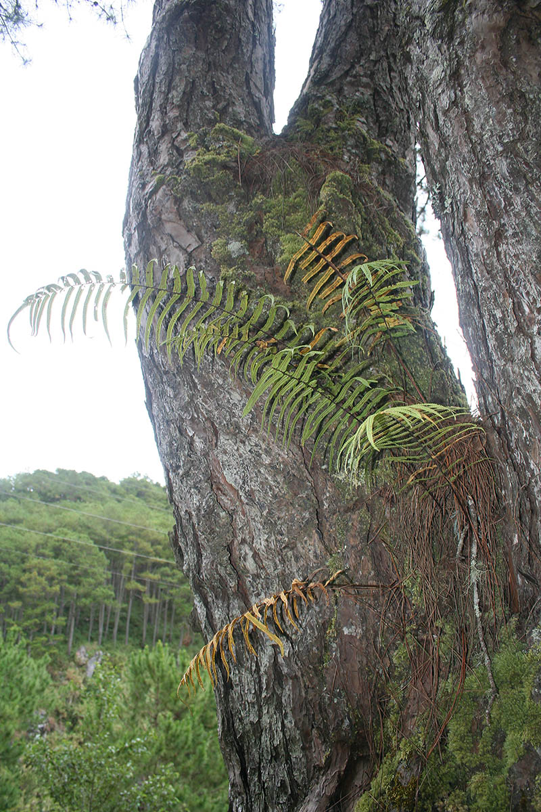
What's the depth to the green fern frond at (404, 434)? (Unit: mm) 879
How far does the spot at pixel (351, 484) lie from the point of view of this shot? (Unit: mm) 995
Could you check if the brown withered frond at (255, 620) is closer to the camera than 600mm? no
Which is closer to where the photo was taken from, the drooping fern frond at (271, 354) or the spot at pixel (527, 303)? spot at pixel (527, 303)
